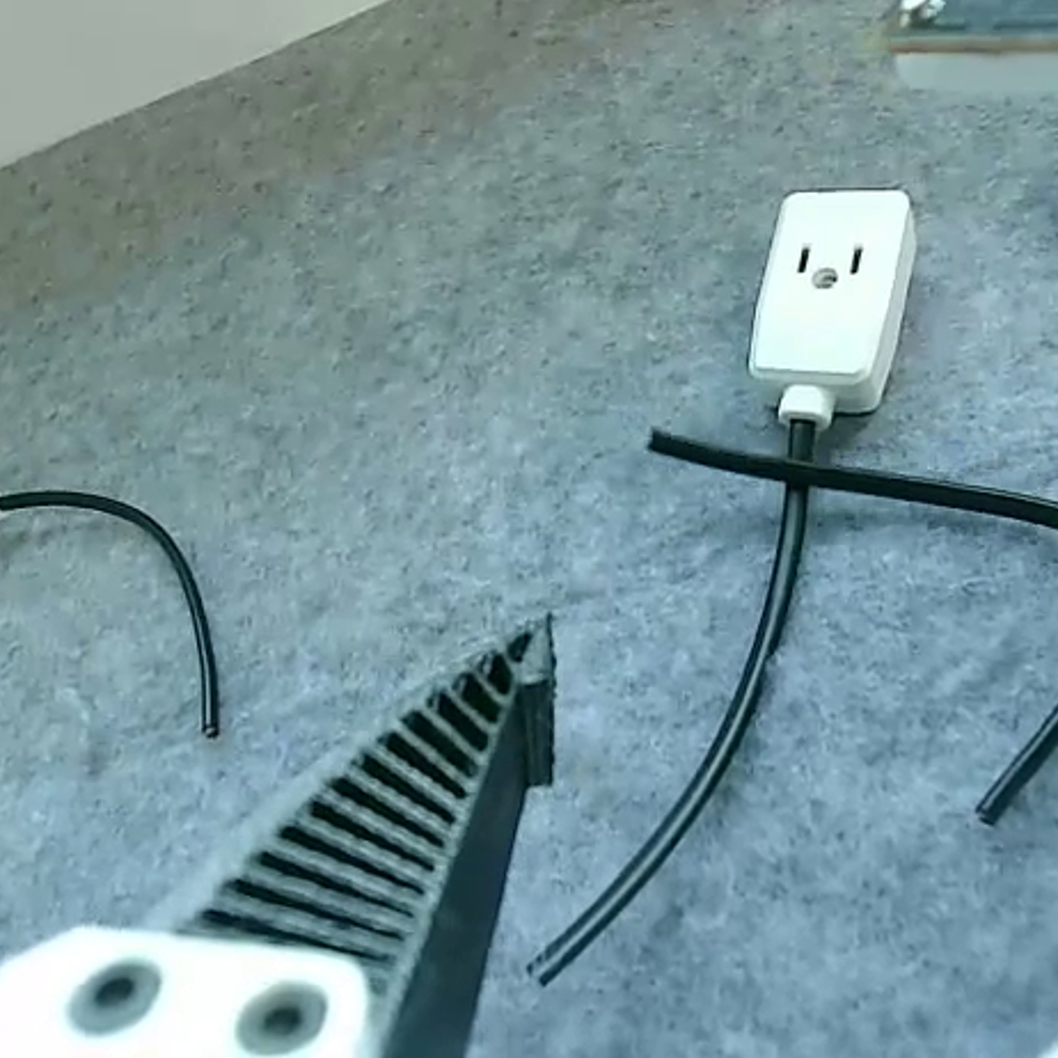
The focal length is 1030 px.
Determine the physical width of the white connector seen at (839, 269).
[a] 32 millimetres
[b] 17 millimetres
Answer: [a]
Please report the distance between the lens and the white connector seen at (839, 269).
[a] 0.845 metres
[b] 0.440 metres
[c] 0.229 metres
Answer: [c]
